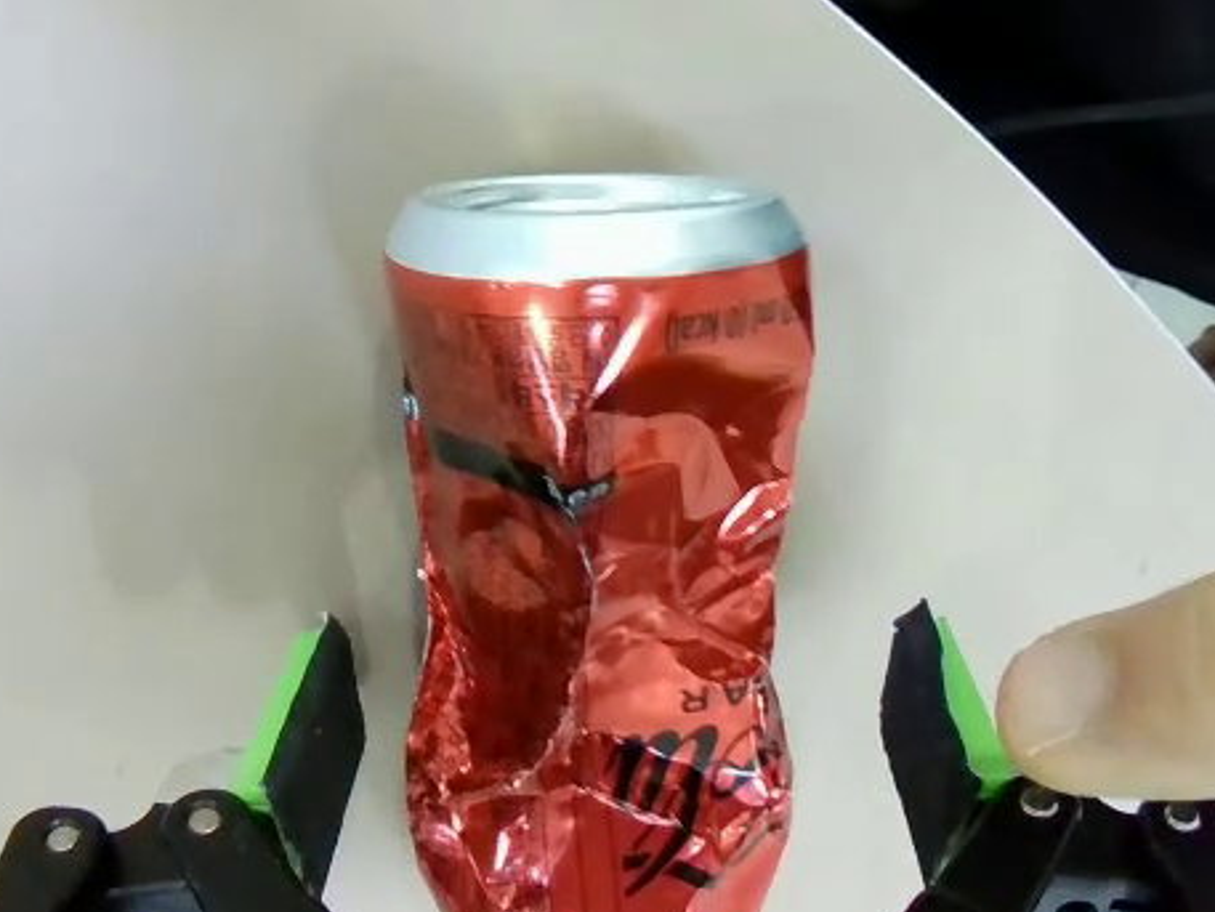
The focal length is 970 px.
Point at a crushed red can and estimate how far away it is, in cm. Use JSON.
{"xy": [599, 591], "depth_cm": 11.0}
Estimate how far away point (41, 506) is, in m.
0.13
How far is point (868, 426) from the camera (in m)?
0.17
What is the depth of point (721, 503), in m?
0.11
